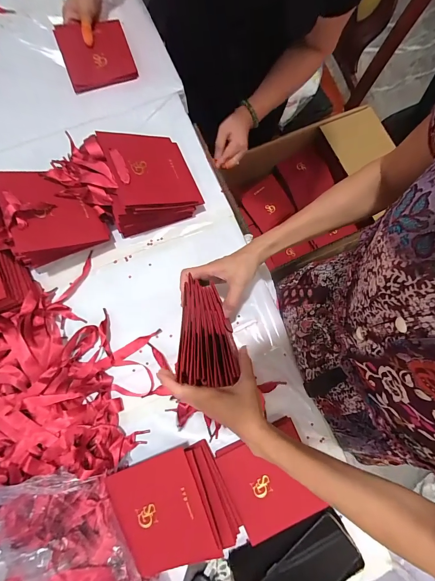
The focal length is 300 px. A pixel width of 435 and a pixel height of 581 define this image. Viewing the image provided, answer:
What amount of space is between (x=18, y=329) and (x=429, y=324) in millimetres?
579

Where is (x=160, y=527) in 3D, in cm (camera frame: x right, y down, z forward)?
(-7.9, 33.7, 40.1)

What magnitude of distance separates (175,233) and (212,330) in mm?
261

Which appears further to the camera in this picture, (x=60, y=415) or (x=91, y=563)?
(x=60, y=415)

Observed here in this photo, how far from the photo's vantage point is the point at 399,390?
0.238 meters

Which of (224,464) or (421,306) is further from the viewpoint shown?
(224,464)

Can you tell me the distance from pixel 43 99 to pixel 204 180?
1.301ft

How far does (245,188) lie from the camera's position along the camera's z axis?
97.4cm

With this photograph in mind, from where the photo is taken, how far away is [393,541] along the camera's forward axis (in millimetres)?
275

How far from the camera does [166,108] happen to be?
0.657 meters

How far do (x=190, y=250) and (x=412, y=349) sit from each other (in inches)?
17.64

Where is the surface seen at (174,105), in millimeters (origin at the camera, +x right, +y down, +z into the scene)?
(-88, -391, 670)

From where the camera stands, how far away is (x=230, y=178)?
93.8 cm

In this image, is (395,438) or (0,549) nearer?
(395,438)

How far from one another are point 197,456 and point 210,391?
0.120m

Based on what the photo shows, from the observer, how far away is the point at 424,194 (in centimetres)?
21.7

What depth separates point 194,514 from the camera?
391mm

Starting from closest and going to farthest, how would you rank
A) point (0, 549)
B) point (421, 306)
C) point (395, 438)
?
point (421, 306) < point (395, 438) < point (0, 549)

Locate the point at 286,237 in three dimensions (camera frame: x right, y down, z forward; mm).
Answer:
(109, -77, 454)

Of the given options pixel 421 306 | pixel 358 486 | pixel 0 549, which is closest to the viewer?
pixel 421 306

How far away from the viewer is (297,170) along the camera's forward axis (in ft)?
3.166

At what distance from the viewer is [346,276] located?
43.2 centimetres

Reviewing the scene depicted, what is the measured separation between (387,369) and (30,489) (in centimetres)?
49.5
